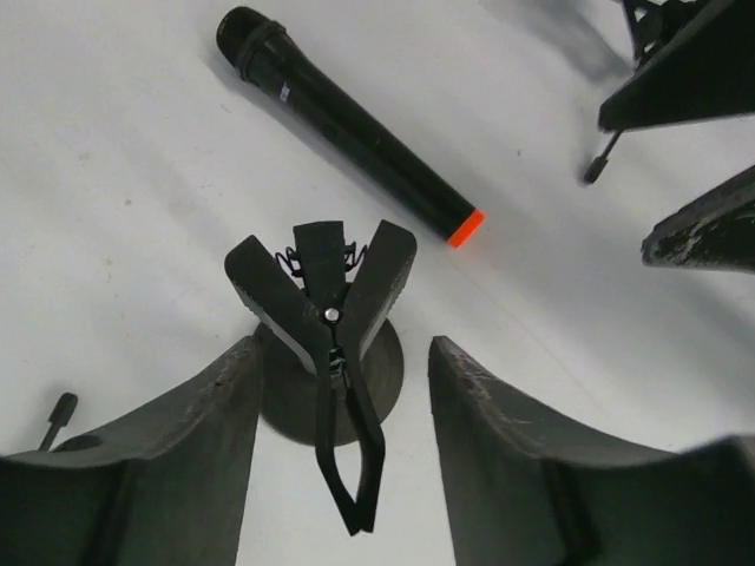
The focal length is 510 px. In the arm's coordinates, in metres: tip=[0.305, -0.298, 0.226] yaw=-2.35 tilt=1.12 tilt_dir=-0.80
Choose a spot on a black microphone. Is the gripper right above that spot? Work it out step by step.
Black microphone: pixel (262, 53)
Spot straight below the gripper: (346, 348)
Offset right in the picture ≈ -0.055 m
Offset up in the picture ≈ 0.232 m
Picture right, in the arm's axes = (cos(yaw), sin(yaw)) = (cos(-2.35), sin(-2.35)) = (-0.703, -0.711)
Picture up, in the arm's axes = (-sin(yaw), cos(yaw)) = (0.711, -0.703)
Move = offset right · picture right + offset up · picture up = -0.055 · (-0.703, -0.711) + 0.232 · (0.711, -0.703) = (0.204, -0.124) m
New position = tip + move = (0.305, -0.298) + (0.204, -0.124) = (0.509, -0.422) m
Length of the move = √(0.204² + (-0.124)²) = 0.239 m
Lined up (within 0.02 m)? 0.239 ≥ 0.02, so no
